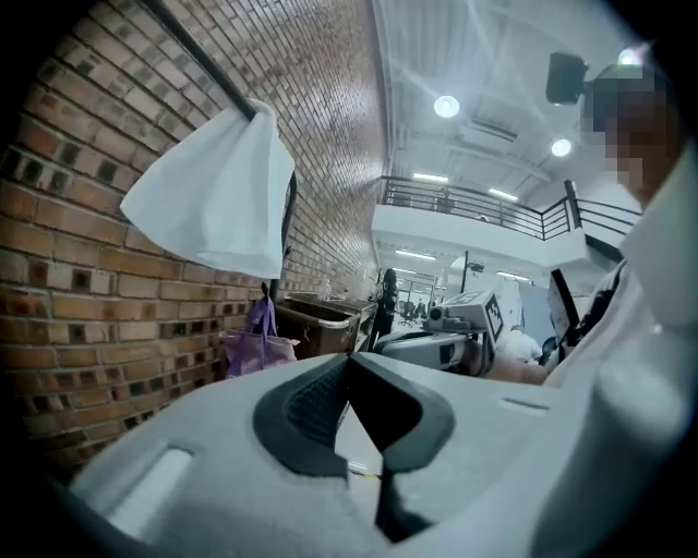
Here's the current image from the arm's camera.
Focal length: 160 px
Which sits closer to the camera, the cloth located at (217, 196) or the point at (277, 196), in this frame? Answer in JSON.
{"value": "cloth located at (217, 196)"}
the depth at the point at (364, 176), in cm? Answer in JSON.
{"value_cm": 210.5}
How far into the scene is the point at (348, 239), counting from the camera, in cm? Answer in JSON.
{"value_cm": 197.0}
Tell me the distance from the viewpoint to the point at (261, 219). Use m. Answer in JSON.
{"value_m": 0.316}
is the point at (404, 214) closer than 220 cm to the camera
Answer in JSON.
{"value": false}
